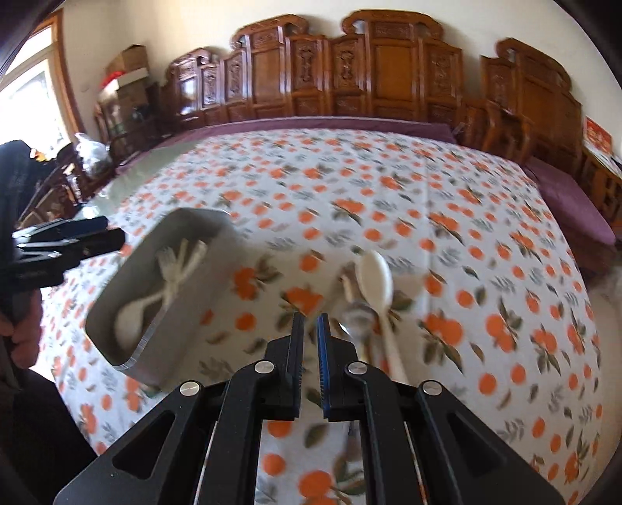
Judging by eye, the spot at x=246, y=241 is thirty centimetres from the camera.
The spot at x=437, y=166 sits forty centimetres from the camera.
The scene depth at the spot at x=462, y=162 is forty-one centimetres.
The range from the camera to the spot at x=231, y=189 is forty-one centimetres.
